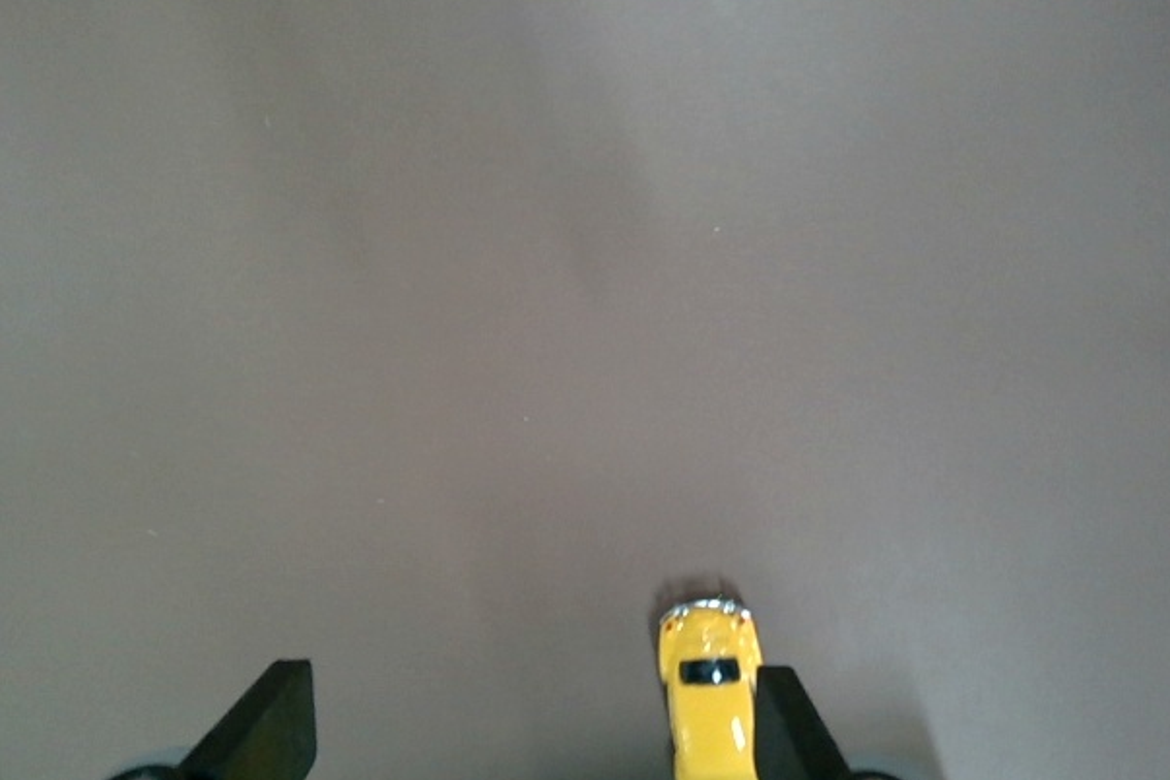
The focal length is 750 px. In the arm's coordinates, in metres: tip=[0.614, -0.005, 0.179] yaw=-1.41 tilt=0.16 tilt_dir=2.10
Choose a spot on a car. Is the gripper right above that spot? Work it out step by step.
Car: at (713, 711)
Going straight down, the gripper lands at: (622, 470)
Offset right in the picture ≈ 0.042 m
Offset up in the picture ≈ -0.099 m
Picture right, in the arm's axes = (cos(yaw), sin(yaw)) = (cos(-1.41), sin(-1.41)) = (0.160, -0.987)
Picture up, in the arm's axes = (-sin(yaw), cos(yaw)) = (0.987, 0.160)
Move = offset right × picture right + offset up × picture up = 0.042 × (0.160, -0.987) + (-0.099) × (0.987, 0.160) = (-0.091, -0.057) m
Target = tip + move = (0.614, -0.005) + (-0.091, -0.057) = (0.523, -0.062) m
Length of the move = √((-0.091)² + (-0.057)²) = 0.107 m
Lined up (within 0.02 m)? 0.107 ≥ 0.02, so no
